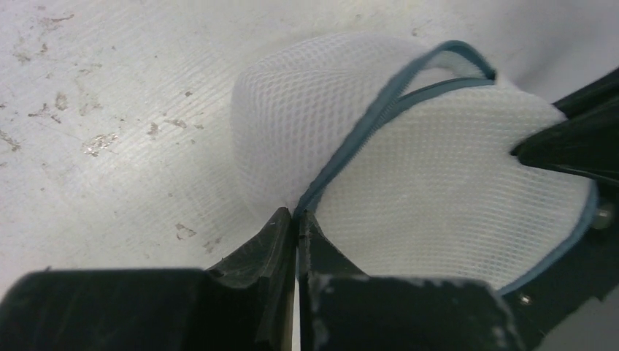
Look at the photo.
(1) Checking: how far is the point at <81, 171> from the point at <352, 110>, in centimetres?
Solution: About 18.3cm
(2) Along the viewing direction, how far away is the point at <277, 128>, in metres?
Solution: About 0.146m
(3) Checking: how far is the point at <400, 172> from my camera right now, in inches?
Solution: About 5.9in
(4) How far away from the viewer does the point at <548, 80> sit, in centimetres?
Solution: About 26.8cm
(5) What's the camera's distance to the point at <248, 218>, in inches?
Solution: About 9.1in
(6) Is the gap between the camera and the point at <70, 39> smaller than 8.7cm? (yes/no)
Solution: No
